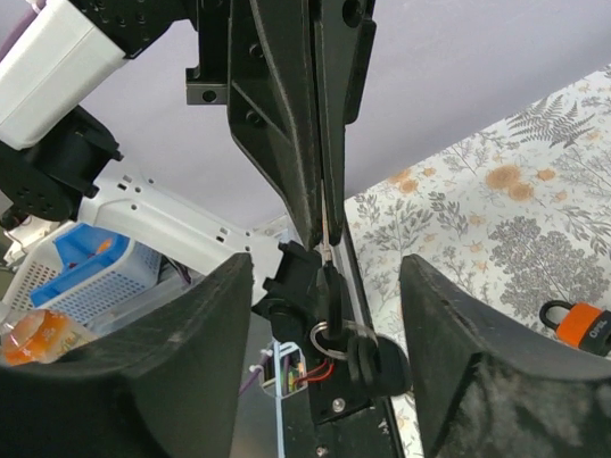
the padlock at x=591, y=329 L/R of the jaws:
right
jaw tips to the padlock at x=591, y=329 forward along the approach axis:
11.4 centimeters
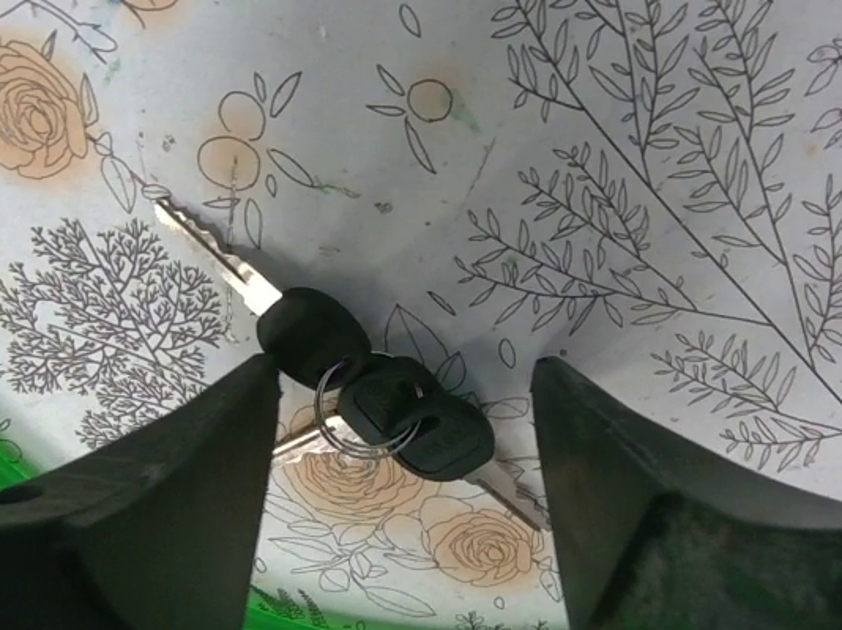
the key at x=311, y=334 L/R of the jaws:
left
